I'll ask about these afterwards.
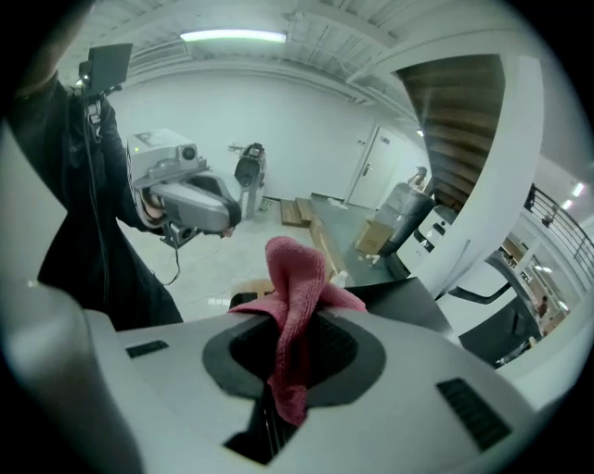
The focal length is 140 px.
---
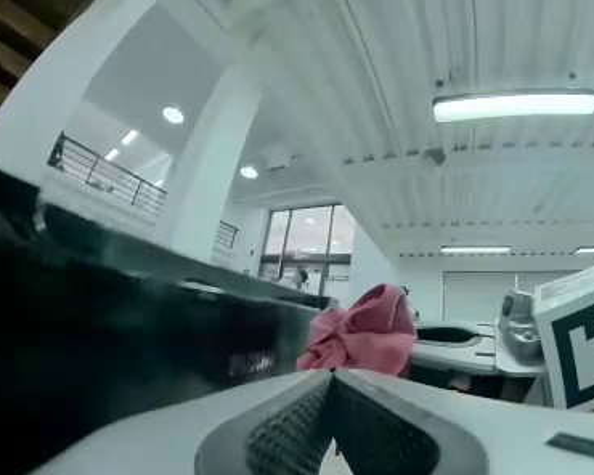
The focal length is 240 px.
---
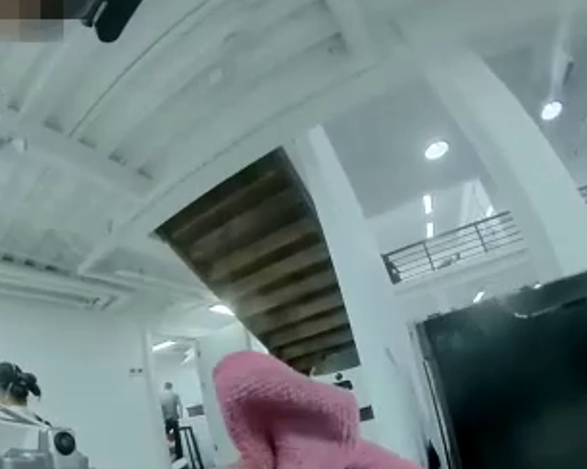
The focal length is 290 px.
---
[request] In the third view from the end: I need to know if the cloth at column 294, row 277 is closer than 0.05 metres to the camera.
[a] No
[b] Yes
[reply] [a] No
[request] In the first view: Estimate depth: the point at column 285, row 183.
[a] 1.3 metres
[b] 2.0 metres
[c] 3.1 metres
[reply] [c] 3.1 metres
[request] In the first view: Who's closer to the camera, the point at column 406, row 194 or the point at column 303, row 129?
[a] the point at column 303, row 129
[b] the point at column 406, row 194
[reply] [b] the point at column 406, row 194
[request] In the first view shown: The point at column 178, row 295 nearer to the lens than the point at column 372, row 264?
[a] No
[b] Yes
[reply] [b] Yes
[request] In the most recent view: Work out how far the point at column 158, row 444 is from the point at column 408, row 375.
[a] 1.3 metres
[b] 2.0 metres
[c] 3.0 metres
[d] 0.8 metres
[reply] [c] 3.0 metres
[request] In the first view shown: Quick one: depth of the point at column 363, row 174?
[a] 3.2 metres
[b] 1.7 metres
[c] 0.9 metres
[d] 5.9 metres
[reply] [a] 3.2 metres
